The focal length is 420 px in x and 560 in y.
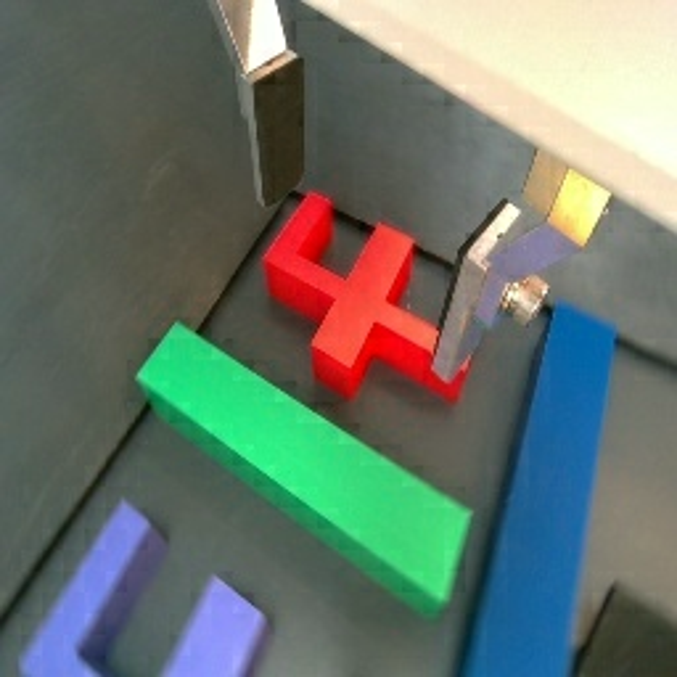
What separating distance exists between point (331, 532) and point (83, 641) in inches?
4.94

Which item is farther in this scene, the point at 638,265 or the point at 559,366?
the point at 638,265

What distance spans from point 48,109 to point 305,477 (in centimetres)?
23.0

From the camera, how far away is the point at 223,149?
1.091 feet

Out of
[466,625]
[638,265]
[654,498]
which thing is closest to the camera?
[466,625]

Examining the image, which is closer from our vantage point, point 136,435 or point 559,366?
point 559,366

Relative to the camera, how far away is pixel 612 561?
23.1 centimetres

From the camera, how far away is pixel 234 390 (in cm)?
24.7

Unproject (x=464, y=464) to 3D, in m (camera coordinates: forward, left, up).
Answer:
(0.260, -0.084, -0.058)

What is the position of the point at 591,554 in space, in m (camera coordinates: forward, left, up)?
(0.233, -0.148, -0.091)

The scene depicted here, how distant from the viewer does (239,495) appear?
255 millimetres

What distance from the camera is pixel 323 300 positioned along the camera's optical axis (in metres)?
0.29

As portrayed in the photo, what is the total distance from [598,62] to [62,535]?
29.9cm

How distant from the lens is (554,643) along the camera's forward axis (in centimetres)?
18.1

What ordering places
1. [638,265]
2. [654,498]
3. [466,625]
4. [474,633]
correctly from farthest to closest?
1. [638,265]
2. [654,498]
3. [466,625]
4. [474,633]

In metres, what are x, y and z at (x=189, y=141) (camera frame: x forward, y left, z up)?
(0.313, 0.108, 0.114)

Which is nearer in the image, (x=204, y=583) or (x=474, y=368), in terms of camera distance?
(x=204, y=583)

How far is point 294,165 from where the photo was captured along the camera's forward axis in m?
0.16

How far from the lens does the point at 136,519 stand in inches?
8.67

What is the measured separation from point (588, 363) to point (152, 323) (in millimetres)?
281

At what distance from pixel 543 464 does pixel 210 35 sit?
33.6 cm

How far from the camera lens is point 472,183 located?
1.042 ft

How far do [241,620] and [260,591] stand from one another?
0.03 meters
